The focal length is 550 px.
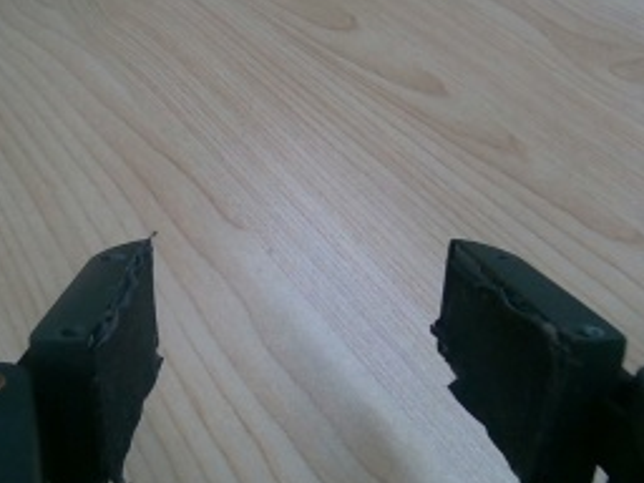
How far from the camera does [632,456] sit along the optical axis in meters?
0.070

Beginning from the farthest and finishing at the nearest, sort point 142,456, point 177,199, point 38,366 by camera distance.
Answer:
point 177,199 → point 142,456 → point 38,366

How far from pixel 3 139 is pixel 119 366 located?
0.180 m

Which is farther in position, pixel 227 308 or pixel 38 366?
pixel 227 308

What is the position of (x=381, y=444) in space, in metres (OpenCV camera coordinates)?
(0.016, 0.056, 0.153)

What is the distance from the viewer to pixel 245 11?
0.240 meters

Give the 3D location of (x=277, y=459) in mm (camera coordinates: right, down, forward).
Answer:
(-13, 61, 151)

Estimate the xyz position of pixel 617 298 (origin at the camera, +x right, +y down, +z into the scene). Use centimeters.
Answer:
(8.7, 1.7, 17.4)

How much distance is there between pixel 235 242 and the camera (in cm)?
18.4

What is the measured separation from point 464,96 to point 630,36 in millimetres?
70

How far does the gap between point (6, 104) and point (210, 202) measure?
0.106 meters

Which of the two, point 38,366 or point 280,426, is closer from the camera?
point 38,366

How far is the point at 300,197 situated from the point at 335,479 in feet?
0.302

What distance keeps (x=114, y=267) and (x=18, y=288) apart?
12.0 cm

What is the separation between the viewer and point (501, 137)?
0.204 metres

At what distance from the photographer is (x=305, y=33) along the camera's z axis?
9.13 inches

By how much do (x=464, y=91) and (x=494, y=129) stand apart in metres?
0.020

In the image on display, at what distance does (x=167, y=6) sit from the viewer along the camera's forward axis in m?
0.243

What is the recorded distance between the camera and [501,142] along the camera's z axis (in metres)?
0.203

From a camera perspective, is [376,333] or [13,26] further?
[13,26]

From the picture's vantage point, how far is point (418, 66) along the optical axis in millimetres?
221

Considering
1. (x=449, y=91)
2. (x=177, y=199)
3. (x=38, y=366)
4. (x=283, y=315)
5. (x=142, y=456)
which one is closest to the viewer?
(x=38, y=366)

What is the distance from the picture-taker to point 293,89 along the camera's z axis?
0.217 metres
